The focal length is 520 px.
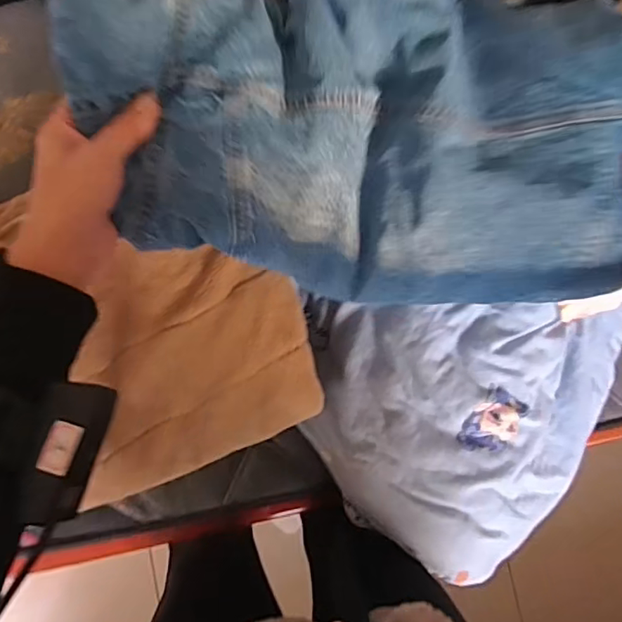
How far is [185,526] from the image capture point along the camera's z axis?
0.818 meters

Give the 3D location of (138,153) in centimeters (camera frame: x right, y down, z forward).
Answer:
(-11.6, -10.6, 33.3)

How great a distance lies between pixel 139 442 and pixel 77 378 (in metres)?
0.106

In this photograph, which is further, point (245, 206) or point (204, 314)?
point (204, 314)

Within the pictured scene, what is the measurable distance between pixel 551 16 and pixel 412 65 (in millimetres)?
125

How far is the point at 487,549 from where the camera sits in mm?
721

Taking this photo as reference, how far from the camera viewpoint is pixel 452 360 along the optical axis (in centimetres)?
67.3

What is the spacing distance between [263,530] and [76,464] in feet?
2.728

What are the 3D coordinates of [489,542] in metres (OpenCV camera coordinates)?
(0.221, 0.282, 0.718)

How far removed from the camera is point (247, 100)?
339 millimetres

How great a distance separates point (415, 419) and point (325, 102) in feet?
1.460

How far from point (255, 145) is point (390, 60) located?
0.125m

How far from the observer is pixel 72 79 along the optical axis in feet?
1.008

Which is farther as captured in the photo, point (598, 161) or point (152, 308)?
point (152, 308)

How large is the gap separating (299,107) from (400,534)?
53.5cm

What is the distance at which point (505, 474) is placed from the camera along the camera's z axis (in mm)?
687

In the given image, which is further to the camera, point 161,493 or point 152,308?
point 161,493

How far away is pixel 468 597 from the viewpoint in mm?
1375

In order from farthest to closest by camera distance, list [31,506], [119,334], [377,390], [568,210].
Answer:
[377,390] > [119,334] > [568,210] > [31,506]

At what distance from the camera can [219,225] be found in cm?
37.3

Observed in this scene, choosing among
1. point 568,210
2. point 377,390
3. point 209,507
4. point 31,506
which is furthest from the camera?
point 209,507

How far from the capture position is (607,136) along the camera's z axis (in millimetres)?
378

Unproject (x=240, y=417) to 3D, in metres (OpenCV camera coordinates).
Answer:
(-0.088, 0.123, 0.654)
